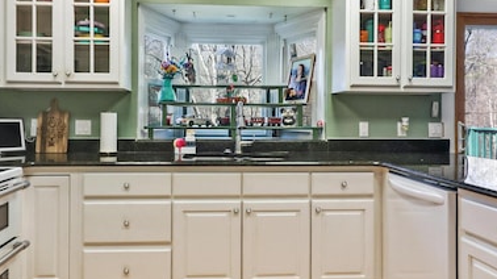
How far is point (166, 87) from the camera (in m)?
3.010
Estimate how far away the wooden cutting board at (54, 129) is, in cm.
281.2
